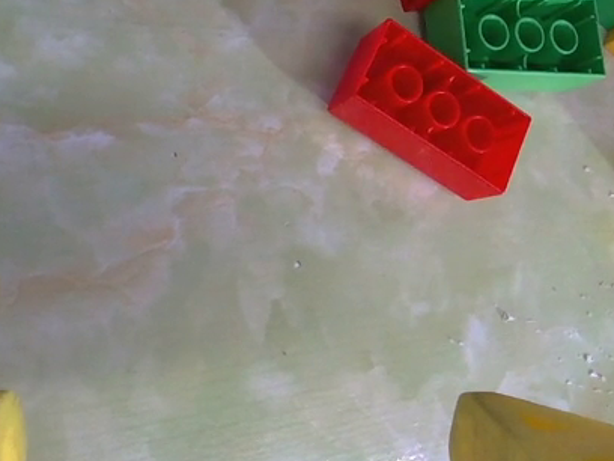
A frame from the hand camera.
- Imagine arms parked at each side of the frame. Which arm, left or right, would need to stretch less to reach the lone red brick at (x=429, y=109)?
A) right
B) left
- A)
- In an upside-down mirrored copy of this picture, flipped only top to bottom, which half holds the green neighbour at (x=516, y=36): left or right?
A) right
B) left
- A)
